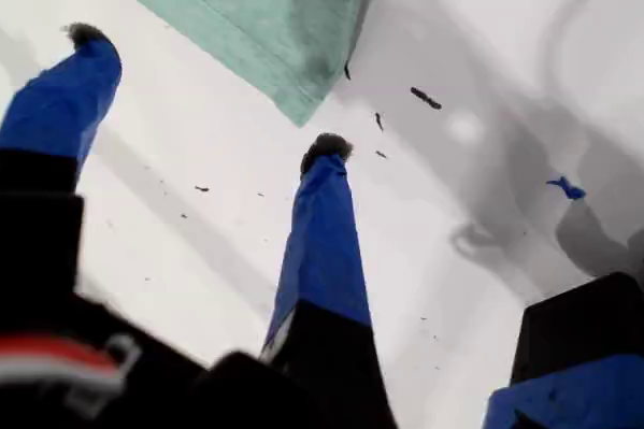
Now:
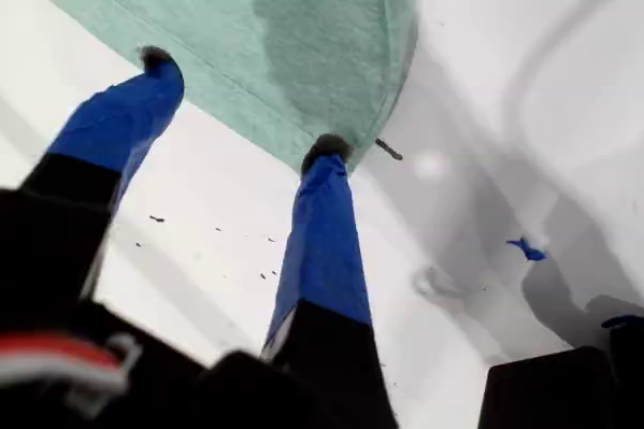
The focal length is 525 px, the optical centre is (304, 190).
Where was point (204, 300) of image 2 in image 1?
[247, 266]
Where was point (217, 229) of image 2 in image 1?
[259, 194]
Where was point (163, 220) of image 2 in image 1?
[208, 190]
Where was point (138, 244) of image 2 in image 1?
[183, 215]
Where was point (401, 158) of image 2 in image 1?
[439, 107]
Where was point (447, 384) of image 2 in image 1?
[486, 335]
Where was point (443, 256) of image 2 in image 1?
[480, 207]
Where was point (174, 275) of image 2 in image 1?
[218, 243]
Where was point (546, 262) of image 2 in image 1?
[582, 203]
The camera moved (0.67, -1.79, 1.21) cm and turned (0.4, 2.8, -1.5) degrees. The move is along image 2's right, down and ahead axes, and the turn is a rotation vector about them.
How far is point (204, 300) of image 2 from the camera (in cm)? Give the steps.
Match in image 1: (247, 266)
Lens distortion: small
Corrected for the turn = (247, 266) rotated by (-0.4, -2.8, 1.5) degrees = (219, 268)
Disparity in y = 268 - 300 = -32 px
Pixels from centre = 268 - 190 = 78 px
Depth = (focal length · move down - pixels from centre · move ahead) / disparity = (525 · (-1.79) - 78 · 1.21) / (-32) = (-939.75 - 94.38) / (-32) = -1034.13 / (-32) = 32.3 cm
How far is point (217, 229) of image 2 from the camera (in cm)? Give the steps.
Match in image 1: (259, 194)
Lens distortion: small
Corrected for the turn = (259, 194) rotated by (-0.4, -2.8, 1.5) degrees = (233, 196)
Disparity in y = 196 - 229 = -33 px
Pixels from centre = 196 - 190 = 6 px
Depth = (focal length · move down - pixels from centre · move ahead) / disparity = (525 · (-1.79) - 6 · 1.21) / (-33) = (-939.75 - 7.26) / (-33) = -947.01 / (-33) = 28.7 cm
